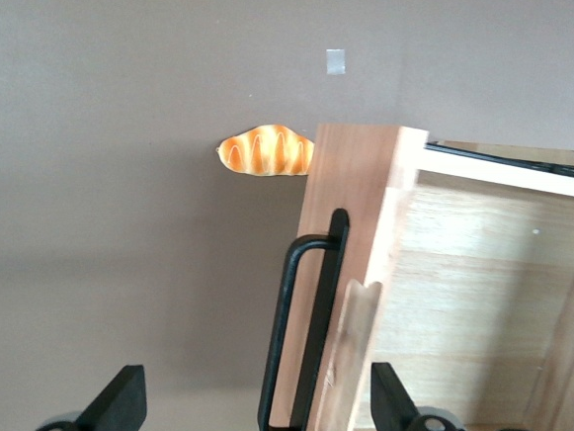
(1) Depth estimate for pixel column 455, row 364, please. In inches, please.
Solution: 15.0 in
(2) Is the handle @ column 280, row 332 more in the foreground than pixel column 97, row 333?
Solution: yes
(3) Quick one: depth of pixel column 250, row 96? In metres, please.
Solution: 0.478 m
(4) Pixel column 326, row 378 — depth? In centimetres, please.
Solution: 25.5 cm
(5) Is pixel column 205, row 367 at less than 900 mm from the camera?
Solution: yes
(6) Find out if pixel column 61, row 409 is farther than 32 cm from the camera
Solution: yes
